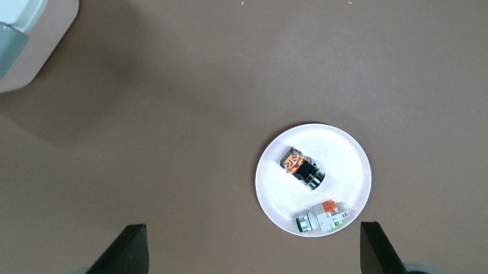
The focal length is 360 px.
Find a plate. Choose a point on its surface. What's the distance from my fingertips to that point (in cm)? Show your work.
Where the fingertips would meet: at (253, 229), depth ≈ 16.4 cm
Plate: at (285, 198), depth ≈ 58.5 cm
Ahead = object depth - fingertip depth = 58.5 - 16.4 = 42.1 cm
Right of the fingertips ≈ 2.3 cm
Down from the fingertips ≈ 10.3 cm
Total distance = √(ahead² + right² + down²) = √(42.1² + 2.3² + 10.3²) = 43.4 cm
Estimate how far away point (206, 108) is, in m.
0.57
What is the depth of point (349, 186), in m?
0.59
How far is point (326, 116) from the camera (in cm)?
58.0
